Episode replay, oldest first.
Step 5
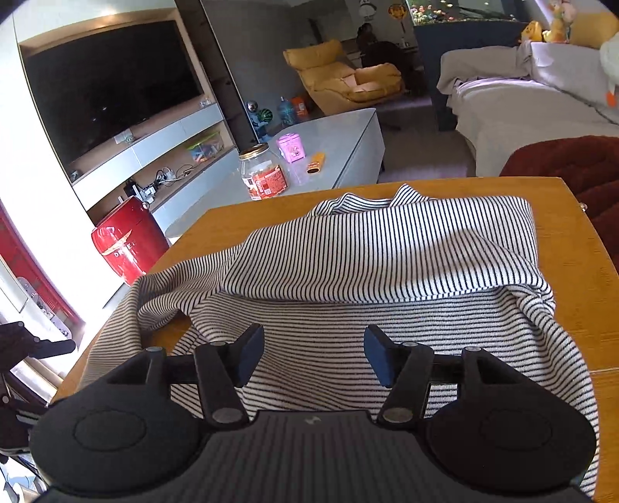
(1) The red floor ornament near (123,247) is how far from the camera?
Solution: ~0.851 metres.
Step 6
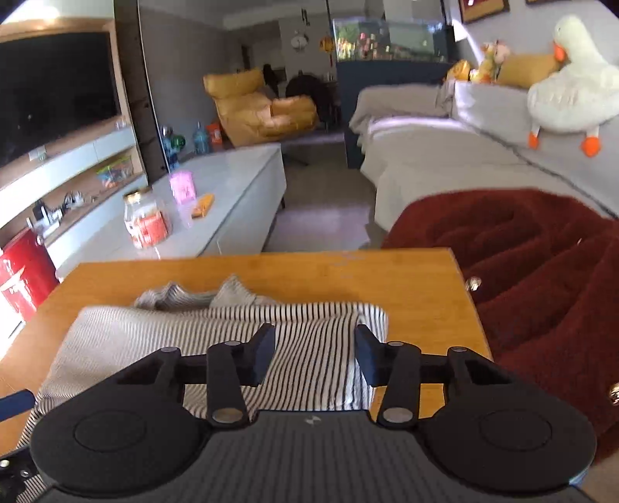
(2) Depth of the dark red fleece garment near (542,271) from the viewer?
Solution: ~0.229 metres.
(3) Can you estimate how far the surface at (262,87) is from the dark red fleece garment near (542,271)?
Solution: ~2.941 metres.
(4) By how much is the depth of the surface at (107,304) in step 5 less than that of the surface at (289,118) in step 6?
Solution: 0.482 metres.
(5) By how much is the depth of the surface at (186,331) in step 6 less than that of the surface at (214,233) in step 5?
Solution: 0.241 metres.
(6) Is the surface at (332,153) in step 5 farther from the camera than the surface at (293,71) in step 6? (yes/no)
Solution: No.
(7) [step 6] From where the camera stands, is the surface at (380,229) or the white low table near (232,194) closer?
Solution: The white low table near (232,194).
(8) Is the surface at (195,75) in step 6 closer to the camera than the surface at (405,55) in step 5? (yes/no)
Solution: No.
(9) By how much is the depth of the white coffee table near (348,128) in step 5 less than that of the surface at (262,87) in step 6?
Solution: 1.302 metres.
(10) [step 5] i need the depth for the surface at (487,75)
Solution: ~1.318 metres.
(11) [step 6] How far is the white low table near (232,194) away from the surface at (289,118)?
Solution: ~1.486 metres.
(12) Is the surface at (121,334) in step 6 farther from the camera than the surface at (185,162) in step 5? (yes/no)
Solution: No.
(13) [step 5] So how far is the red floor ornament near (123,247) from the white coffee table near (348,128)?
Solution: ~1.023 metres.
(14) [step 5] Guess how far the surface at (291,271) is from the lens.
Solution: ~0.247 metres.
